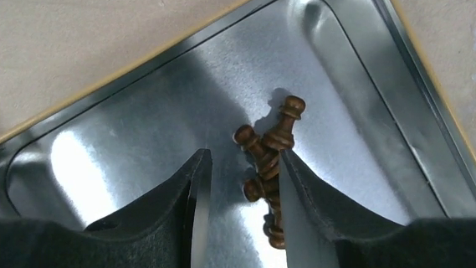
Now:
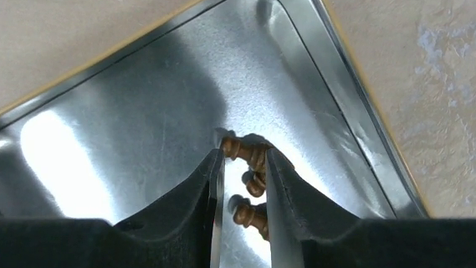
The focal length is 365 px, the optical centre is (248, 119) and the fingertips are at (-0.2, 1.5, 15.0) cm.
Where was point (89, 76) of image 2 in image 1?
[128, 84]
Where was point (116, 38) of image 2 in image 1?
[156, 44]
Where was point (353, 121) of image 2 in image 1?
[411, 131]
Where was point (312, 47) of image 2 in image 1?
[364, 52]
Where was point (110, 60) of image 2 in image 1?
[150, 66]
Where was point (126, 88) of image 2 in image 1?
[167, 96]
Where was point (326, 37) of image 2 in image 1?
[385, 39]
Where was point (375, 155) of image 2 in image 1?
[434, 167]
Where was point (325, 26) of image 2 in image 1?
[385, 25]
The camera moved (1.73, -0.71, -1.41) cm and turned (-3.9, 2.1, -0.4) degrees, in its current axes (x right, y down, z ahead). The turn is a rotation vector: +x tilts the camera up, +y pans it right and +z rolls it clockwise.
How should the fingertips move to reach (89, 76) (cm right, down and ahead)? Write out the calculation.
Same point in image 1: (128, 84)
Lens distortion: small
Without the rotation = (128, 84) rotated by (3.9, -2.1, 0.4) degrees = (112, 57)
Shift in x = 112 - 89 = 23 px
Pixels from centre = 112 - 248 = -136 px
Depth = (focal length · move right - pixels from centre · move ahead) / shift = (365 · 1.73 - (-136) · (-1.41)) / 23 = (631.45 - 191.76) / 23 = 439.69 / 23 = 19.1 cm
Right of the camera = (x - centre x) · depth / focal length = (89 - 248) · 19.1 / 365 = -8.3 cm
Down from the camera = (y - centre y) · depth / focal length = (76 - 119) · 19.1 / 365 = -2.3 cm
From the fingertips = (right, down, depth) - fingertips = (-8.3, -2.3, 19.1) - (-0.2, 1.5, 15.0) = (-8.1, -3.8, 4.1) cm
Would closing now pinch that exact spot? no
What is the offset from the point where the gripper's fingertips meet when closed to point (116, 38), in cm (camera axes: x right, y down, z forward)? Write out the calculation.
Same point in image 1: (156, 44)
Lens distortion: small
Without the rotation = (156, 44) rotated by (3.9, -2.1, 0.4) degrees = (141, 16)
Shift in x = 141 - 116 = 25 px
Pixels from centre = 141 - 248 = -107 px
Depth = (focal length · move right - pixels from centre · move ahead) / shift = (365 · 1.73 - (-107) · (-1.41)) / 25 = (631.45 - 150.87) / 25 = 480.58 / 25 = 19.2 cm
Right of the camera = (x - centre x) · depth / focal length = (116 - 248) · 19.2 / 365 = -6.9 cm
Down from the camera = (y - centre y) · depth / focal length = (38 - 119) · 19.2 / 365 = -4.3 cm
From the fingertips = (right, down, depth) - fingertips = (-6.9, -4.3, 19.2) - (-0.2, 1.5, 15.0) = (-6.7, -5.8, 4.2) cm
Would closing now pinch that exact spot? no
